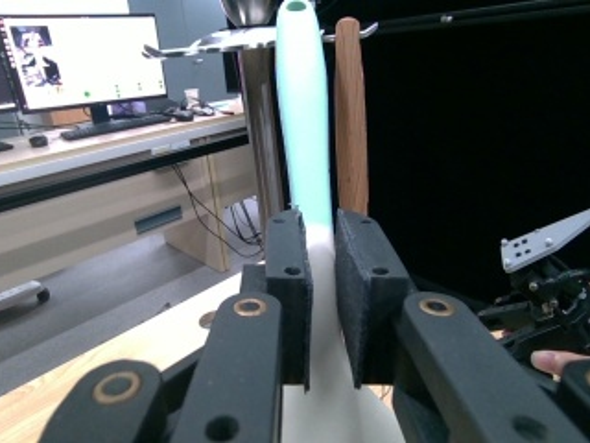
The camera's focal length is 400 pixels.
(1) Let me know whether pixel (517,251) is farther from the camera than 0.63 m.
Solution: no
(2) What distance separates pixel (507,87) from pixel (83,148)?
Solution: around 1.32 m
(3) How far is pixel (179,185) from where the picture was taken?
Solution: around 1.65 m
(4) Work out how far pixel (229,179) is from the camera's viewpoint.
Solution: around 1.80 m
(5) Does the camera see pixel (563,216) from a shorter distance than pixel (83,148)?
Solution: yes
